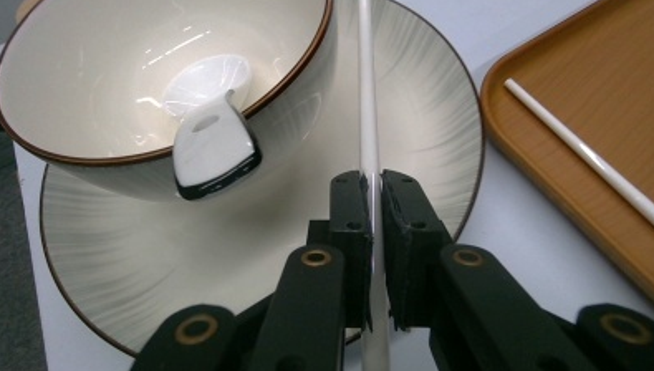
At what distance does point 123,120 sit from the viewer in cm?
13.8

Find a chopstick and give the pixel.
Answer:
[365, 88]

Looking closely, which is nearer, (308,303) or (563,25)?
(308,303)

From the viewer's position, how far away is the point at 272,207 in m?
0.155

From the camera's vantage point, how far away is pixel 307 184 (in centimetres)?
15.7

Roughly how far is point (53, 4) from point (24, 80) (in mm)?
33

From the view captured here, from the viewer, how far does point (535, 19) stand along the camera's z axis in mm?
187

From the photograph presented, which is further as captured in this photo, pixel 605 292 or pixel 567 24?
pixel 567 24

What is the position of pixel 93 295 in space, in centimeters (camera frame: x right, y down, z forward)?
(-8.3, 3.9, 13.0)

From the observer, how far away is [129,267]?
145mm

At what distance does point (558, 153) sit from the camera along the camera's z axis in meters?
0.149

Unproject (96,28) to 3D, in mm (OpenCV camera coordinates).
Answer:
(-88, -60, 137)

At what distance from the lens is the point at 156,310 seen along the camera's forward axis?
13.4 centimetres

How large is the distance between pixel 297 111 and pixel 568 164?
117 mm

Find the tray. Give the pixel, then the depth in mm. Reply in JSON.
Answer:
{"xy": [613, 81], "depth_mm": 160}

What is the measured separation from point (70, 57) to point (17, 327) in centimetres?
111.3

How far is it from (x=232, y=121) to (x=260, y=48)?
0.289 feet

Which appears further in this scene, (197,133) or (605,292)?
(605,292)

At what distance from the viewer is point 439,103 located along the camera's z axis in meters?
0.150
